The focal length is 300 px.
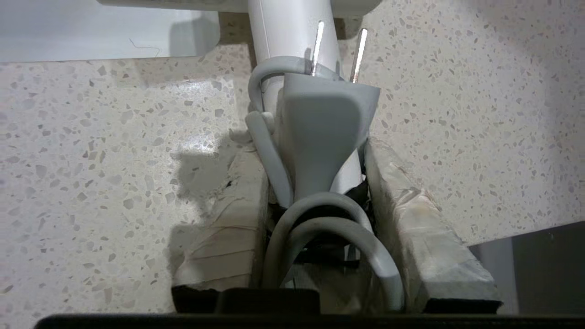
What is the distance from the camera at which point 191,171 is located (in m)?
0.16

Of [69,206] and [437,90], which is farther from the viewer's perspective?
[437,90]

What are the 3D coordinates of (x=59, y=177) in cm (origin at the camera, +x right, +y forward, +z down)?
(-11.6, 14.1, 0.7)

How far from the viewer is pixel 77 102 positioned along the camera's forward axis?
0.14m

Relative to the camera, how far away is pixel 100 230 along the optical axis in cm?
14.5

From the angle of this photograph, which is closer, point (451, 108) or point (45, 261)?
point (45, 261)

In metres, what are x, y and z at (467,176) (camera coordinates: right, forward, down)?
(0.118, 0.200, 0.009)

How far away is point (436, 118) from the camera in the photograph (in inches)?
7.75

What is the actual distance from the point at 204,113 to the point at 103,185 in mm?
62

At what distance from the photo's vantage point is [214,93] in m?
0.16

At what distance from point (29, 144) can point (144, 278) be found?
0.09 m

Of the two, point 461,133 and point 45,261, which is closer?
point 45,261

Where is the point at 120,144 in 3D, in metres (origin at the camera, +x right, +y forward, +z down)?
(-0.090, 0.149, -0.009)

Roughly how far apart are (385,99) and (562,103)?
154 mm

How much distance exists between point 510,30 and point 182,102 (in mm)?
238

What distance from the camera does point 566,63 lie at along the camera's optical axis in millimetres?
229

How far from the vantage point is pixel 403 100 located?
0.19 metres

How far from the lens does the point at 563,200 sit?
0.726 feet

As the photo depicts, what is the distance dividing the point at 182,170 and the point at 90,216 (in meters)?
0.05

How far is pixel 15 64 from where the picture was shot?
0.456 feet

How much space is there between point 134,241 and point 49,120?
0.07 metres
